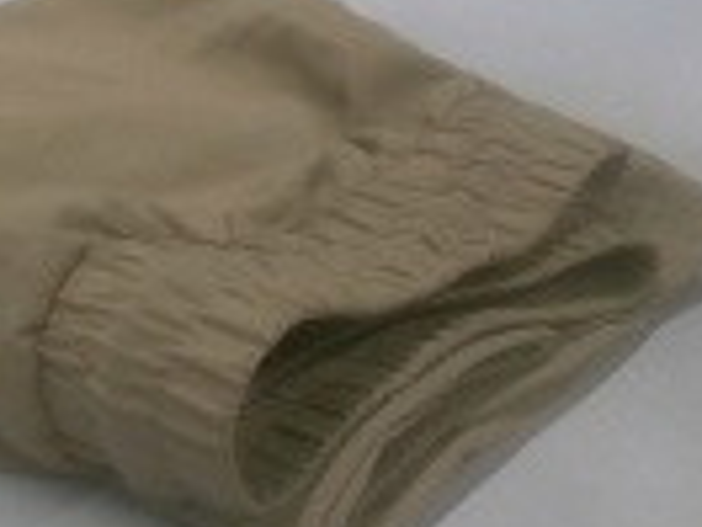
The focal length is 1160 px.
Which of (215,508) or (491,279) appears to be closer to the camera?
(215,508)

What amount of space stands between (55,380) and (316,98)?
0.167 meters

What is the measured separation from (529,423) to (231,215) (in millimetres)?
82

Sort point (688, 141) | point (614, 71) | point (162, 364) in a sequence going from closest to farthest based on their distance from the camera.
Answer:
point (162, 364) < point (688, 141) < point (614, 71)

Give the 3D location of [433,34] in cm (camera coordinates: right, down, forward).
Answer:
(2.9, -9.0, 49.2)

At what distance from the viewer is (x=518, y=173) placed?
12.11 inches

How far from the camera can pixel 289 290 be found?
0.748 ft

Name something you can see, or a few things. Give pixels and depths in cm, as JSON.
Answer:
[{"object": "shorts", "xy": [146, 252], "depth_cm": 22.6}]

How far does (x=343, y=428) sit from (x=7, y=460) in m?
0.070

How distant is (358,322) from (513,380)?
4.3 centimetres

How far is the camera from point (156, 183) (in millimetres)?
305

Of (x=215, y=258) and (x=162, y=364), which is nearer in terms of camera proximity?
(x=162, y=364)

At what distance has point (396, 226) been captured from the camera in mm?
287

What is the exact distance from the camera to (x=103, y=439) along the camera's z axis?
0.686 ft

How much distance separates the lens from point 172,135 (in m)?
0.326

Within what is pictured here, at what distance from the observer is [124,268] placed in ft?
0.716

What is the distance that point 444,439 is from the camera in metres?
0.246

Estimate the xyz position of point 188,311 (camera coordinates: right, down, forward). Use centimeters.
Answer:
(-3.0, 0.9, 20.9)
